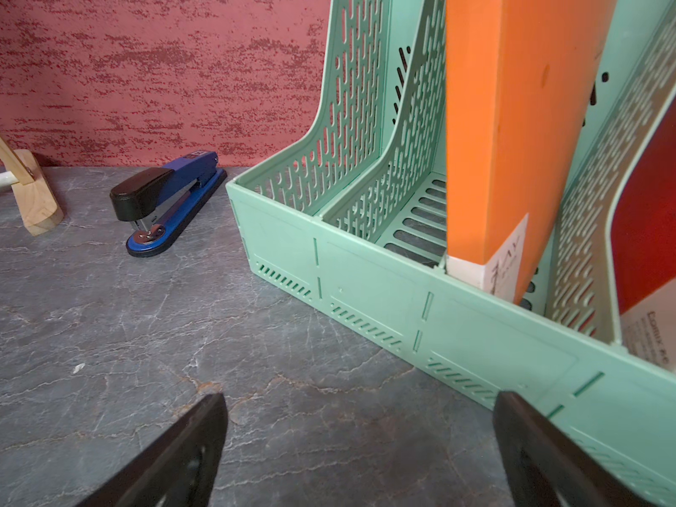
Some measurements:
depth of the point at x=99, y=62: 0.373 meters
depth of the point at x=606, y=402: 0.126 meters
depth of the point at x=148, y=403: 0.200 meters
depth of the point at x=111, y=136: 0.433 meters
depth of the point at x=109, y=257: 0.301 meters
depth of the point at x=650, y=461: 0.130 meters
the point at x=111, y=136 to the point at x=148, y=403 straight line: 0.398 meters
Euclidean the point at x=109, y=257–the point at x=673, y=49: 0.474 meters
